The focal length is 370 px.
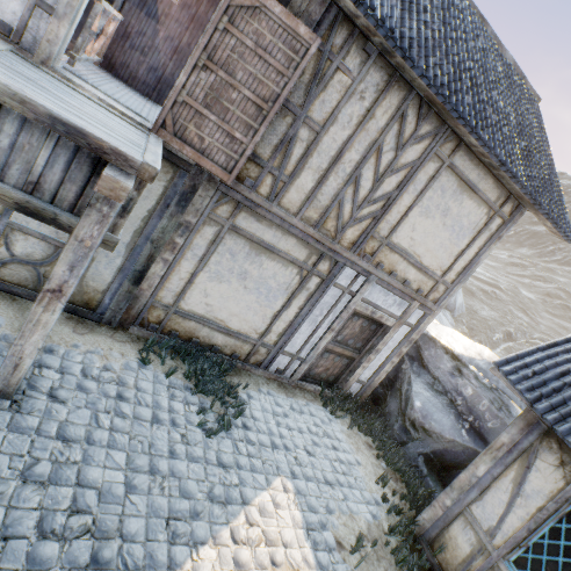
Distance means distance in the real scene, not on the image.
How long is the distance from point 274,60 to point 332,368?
20.0ft

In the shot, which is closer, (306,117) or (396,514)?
(306,117)

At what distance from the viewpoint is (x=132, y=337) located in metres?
6.36

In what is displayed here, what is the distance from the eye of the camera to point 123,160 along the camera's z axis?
11.2ft

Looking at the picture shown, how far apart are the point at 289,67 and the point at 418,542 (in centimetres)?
750

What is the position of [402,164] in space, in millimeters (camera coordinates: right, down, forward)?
(2015, -2090, 6183)

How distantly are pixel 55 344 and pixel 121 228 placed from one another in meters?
2.59

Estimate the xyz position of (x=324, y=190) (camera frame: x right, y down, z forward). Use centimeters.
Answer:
(66, -158, 607)

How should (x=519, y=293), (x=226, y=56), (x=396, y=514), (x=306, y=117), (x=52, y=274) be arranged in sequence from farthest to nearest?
(x=519, y=293) → (x=396, y=514) → (x=306, y=117) → (x=226, y=56) → (x=52, y=274)

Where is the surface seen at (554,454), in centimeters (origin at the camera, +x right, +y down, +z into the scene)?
(381, 238, 514)

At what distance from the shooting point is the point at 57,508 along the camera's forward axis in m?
3.72

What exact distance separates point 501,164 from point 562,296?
2571 inches

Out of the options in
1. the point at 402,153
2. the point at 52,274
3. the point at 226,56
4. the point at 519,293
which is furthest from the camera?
the point at 519,293

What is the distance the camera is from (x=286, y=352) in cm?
757

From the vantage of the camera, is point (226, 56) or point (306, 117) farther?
point (306, 117)

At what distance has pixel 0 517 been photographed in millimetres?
3433

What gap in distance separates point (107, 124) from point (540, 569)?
7.54 m

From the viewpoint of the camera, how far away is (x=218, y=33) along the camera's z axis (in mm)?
4505

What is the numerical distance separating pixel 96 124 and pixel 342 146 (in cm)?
353

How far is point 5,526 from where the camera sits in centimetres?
340

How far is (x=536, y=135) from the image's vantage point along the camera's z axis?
319 inches

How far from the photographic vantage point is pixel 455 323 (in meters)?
35.8

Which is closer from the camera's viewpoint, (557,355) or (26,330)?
(26,330)
